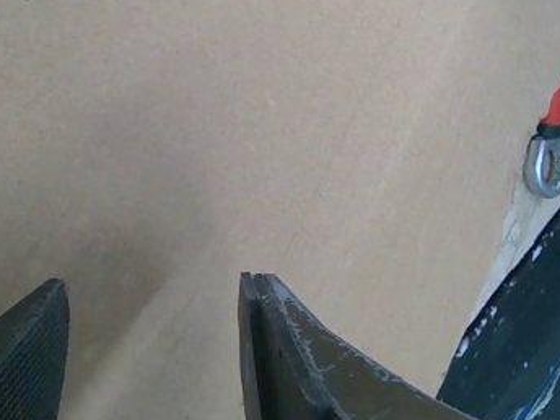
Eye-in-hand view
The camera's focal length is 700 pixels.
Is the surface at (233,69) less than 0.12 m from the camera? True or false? false
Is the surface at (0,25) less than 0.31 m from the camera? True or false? true
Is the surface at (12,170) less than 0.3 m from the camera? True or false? true
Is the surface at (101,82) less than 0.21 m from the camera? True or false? true
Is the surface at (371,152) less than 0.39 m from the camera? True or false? true
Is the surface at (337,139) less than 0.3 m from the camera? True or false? true
